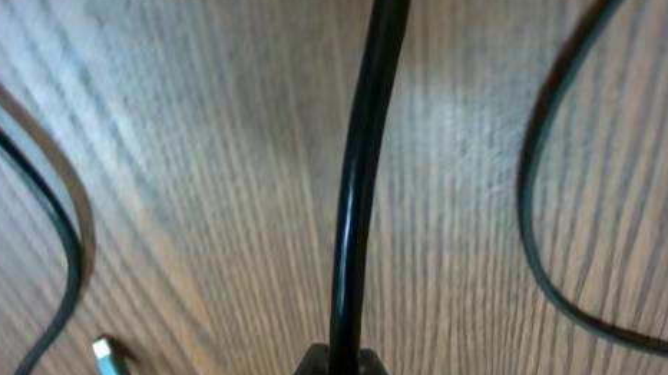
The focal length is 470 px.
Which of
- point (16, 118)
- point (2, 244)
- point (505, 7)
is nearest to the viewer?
point (505, 7)

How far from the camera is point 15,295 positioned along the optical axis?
180 mm

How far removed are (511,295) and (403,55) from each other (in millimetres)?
97

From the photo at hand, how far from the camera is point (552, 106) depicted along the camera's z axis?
130 mm

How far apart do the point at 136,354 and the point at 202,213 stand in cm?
8.1

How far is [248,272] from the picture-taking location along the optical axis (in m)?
0.168

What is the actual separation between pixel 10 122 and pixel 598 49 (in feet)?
0.561

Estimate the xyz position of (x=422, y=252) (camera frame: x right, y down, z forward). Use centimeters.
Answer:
(3.1, 2.3, 16.0)

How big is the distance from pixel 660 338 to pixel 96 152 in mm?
215

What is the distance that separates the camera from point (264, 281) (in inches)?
6.71

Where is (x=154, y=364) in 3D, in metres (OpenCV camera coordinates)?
(-0.076, 0.075, 0.197)

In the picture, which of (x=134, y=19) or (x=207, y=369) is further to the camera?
(x=207, y=369)

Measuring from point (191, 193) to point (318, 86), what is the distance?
0.056 metres

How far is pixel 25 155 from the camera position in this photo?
15.0cm

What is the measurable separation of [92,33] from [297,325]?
0.120 metres

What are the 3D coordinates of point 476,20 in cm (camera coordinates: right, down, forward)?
(3.7, -4.3, 12.2)

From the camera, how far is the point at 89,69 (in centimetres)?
13.4

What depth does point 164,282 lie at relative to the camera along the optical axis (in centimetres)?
17.3

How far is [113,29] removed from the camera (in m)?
0.128

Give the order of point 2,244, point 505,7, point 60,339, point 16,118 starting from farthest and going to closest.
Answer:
point 60,339 → point 2,244 → point 16,118 → point 505,7

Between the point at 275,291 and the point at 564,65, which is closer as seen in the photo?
the point at 564,65

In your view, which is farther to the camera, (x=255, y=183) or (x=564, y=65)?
(x=255, y=183)

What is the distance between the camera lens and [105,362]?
0.623 ft
